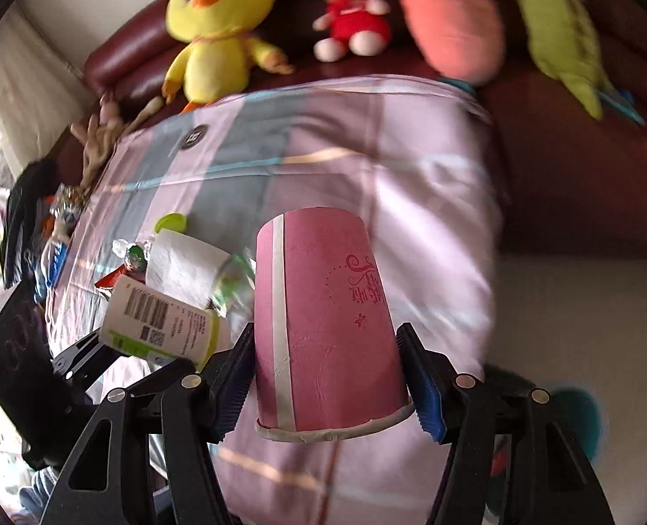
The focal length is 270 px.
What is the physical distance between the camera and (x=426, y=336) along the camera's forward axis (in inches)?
9.86

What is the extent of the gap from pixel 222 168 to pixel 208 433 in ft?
1.478

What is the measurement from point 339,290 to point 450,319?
0.201m

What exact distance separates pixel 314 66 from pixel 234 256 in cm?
54.8

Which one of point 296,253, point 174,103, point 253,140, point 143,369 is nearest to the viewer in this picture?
point 296,253

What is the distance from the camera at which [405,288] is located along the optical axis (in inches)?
10.82

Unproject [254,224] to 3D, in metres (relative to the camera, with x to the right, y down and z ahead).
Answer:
(-0.094, -0.052, 0.362)

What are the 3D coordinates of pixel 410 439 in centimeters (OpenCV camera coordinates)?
(8.3, 17.2, 21.3)

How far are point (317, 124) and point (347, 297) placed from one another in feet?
1.281

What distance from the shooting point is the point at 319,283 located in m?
0.093

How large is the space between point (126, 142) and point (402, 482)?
1.035 m

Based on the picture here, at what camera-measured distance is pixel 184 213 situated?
0.416 metres

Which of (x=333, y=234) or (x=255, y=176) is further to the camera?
(x=255, y=176)

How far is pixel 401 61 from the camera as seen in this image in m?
0.499

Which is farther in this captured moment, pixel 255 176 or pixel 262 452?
pixel 255 176

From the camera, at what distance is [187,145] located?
506 millimetres

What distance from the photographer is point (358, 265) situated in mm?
101

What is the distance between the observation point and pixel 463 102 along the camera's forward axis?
0.310m

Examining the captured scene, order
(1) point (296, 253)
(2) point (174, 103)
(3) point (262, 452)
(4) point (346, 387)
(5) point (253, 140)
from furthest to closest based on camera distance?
(2) point (174, 103), (5) point (253, 140), (3) point (262, 452), (1) point (296, 253), (4) point (346, 387)

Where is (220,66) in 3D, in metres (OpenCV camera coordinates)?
(-0.272, -0.509, 0.536)

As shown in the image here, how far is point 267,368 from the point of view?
0.279 ft

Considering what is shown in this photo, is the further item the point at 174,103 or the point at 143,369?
the point at 174,103

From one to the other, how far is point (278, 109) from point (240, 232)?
0.263m
